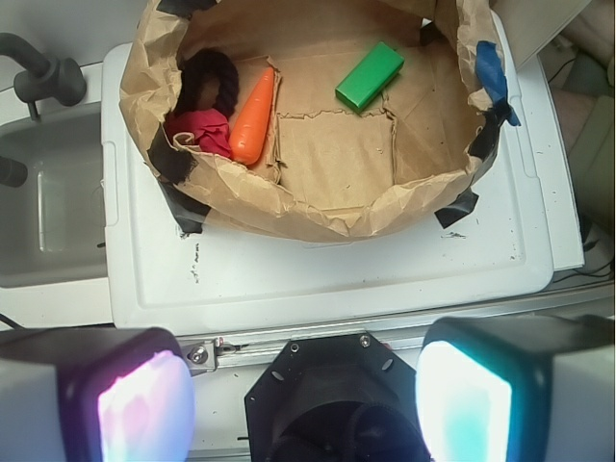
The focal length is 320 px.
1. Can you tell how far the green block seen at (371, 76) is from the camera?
277 millimeters.
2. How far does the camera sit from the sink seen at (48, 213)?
340 millimeters.
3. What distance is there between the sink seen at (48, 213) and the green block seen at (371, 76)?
368 millimeters.
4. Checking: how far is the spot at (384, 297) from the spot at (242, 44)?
270 millimeters.
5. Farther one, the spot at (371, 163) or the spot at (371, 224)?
The spot at (371, 163).
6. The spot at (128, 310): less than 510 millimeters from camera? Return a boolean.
True
